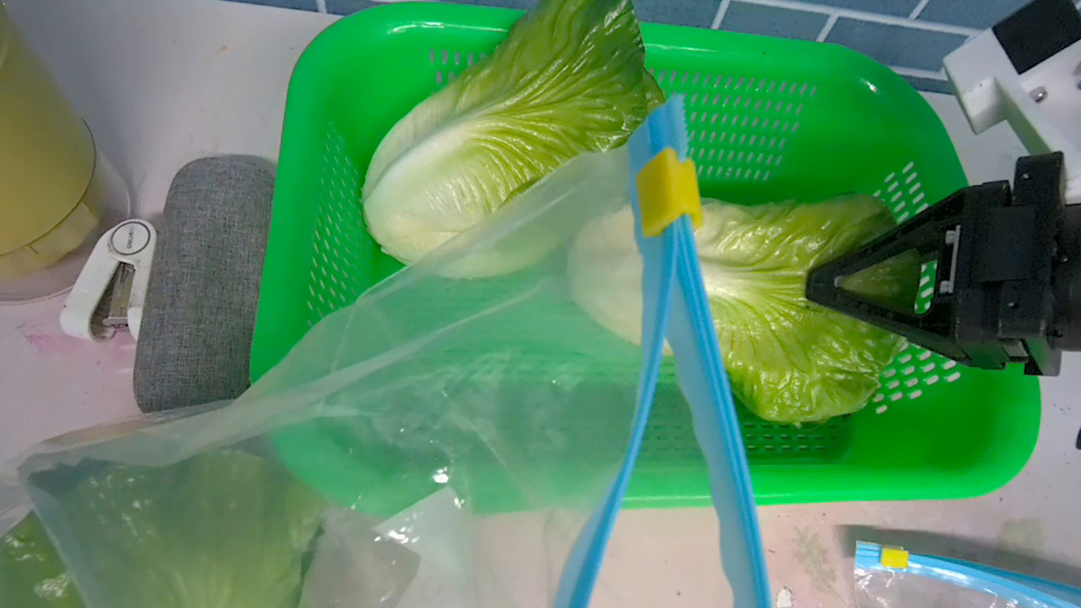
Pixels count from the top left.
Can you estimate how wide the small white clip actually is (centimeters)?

3.8 centimeters

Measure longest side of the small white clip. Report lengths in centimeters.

6.1 centimeters

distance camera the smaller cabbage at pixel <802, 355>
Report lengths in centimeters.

29.3 centimeters

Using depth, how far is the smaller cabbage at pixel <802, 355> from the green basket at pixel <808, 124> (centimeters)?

16.4 centimeters

